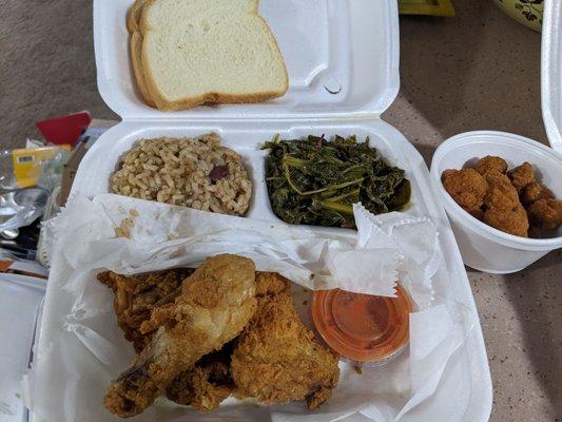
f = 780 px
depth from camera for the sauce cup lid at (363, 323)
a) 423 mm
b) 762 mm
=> a)
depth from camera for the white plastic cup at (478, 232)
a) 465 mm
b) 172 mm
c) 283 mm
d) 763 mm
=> a)
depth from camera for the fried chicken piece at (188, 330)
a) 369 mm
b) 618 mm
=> a)
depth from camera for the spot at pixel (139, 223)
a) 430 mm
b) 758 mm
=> a)
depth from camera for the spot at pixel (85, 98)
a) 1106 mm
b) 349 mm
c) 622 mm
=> c)
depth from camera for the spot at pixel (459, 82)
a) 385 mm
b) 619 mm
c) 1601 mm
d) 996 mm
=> b)
